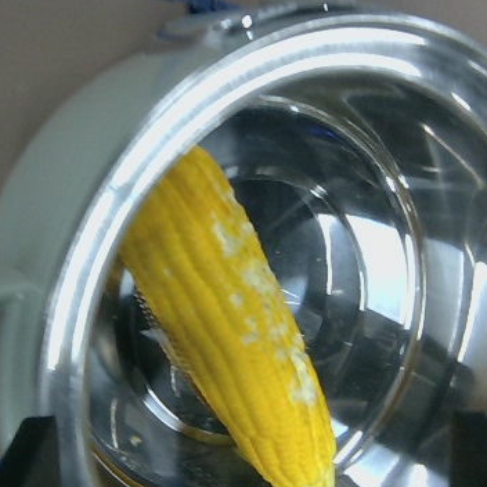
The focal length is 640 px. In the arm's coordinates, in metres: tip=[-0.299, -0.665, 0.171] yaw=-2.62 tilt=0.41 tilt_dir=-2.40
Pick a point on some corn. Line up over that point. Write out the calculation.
Corn: at (193, 258)
Where the gripper would land: (102, 317)
Offset right in the picture ≈ 0.023 m
Offset up in the picture ≈ 0.032 m
Picture right, in the arm's axes = (cos(yaw), sin(yaw)) = (cos(-2.62), sin(-2.62)) = (-0.867, -0.498)
Picture up, in the arm's axes = (-sin(yaw), cos(yaw)) = (0.498, -0.867)
Move = offset right · picture right + offset up · picture up = 0.023 · (-0.867, -0.498) + 0.032 · (0.498, -0.867) = (-0.004, -0.039) m
Target = tip + move = (-0.299, -0.665) + (-0.004, -0.039) = (-0.303, -0.704) m
Distance to move = √((-0.004)² + (-0.039)²) = 0.039 m
Lined up before moving (within 0.02 m)? 0.039 ≥ 0.02, so no
